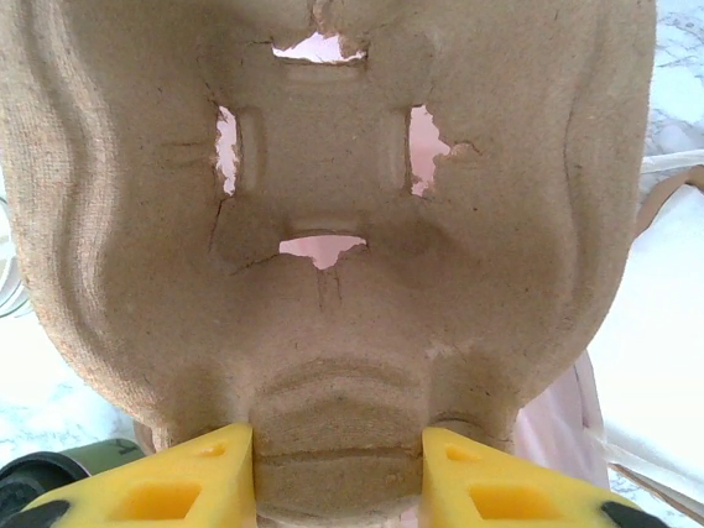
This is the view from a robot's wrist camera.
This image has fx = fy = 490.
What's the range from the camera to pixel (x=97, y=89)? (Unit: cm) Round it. 7 cm
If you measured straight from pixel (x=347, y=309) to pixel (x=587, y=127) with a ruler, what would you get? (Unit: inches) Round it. 2 in
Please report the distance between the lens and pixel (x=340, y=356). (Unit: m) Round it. 0.09 m
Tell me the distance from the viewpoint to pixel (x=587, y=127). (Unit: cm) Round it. 8 cm
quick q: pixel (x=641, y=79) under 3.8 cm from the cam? No
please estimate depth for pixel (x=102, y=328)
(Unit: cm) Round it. 8 cm
